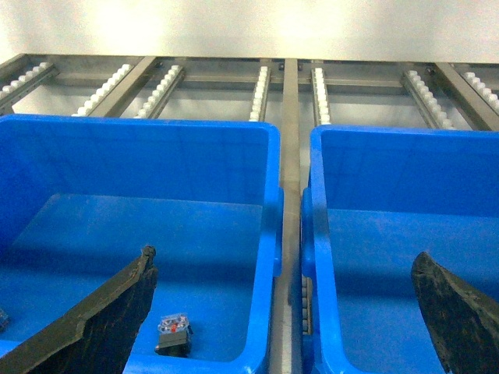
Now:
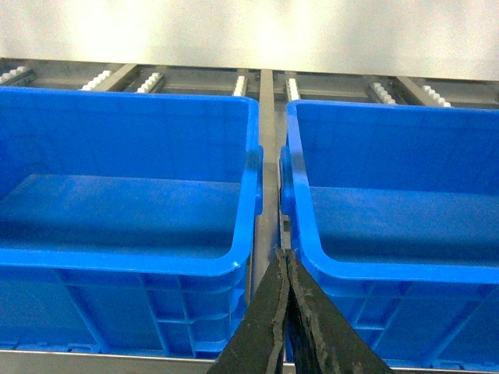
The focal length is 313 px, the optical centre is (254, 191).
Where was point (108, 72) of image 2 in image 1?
[128, 66]
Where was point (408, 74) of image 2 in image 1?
[449, 59]
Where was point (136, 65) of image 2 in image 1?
[155, 57]
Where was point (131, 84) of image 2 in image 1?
[151, 78]
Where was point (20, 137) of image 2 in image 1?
[40, 161]
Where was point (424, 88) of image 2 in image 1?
[467, 76]
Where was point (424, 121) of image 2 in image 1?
[466, 147]
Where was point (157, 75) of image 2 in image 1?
[176, 68]
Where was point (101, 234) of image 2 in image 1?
[121, 263]
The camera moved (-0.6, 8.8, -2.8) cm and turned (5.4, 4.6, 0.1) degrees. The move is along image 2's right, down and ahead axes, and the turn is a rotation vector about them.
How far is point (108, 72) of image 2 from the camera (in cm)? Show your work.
In image 1: (128, 66)
Lens distortion: small
Corrected for the turn = (128, 66) rotated by (-5.4, -4.6, -0.1) degrees = (102, 96)
Shift in y = 96 − 72 = 24 px
Pixels from centre = 96 − 191 = -95 px
Depth = (focal length × move down − pixels from centre × move ahead) ÷ shift = (313 × 8.8 − (-95) × (-2.8)) ÷ 24 = (2754.4 − 266) ÷ 24 = 2488.4 ÷ 24 = 103.7 cm
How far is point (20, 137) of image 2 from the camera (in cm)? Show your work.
In image 1: (40, 161)
Lens distortion: small
Corrected for the turn = (40, 161) rotated by (-5.4, -4.6, -0.1) degrees = (2, 190)
Shift in y = 190 − 137 = 53 px
Pixels from centre = 190 − 191 = -1 px
Depth = (focal length × move down − pixels from centre × move ahead) ÷ shift = (313 × 8.8 − (-1) × (-2.8)) ÷ 53 = (2754.4 − 2.8) ÷ 53 = 2751.6 ÷ 53 = 51.9 cm
